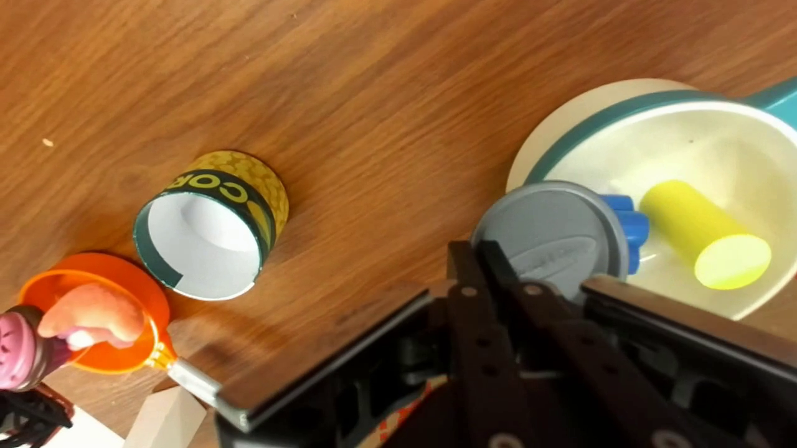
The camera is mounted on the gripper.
To set a cup down right next to the grey round lid, which side of the image should it go on, right or left?
(A) left
(B) right
Answer: (B) right
In the horizontal range covered by the grey round lid and the yellow cylinder at pixel (697, 230), is the yellow cylinder at pixel (697, 230) at the right or left end?
(A) right
(B) left
Answer: (A) right
The yellow cylinder at pixel (697, 230) should sit in the middle of the final image. Adding canvas is not allowed, only trimming: which side, left or right?
(A) left
(B) right
Answer: (A) left
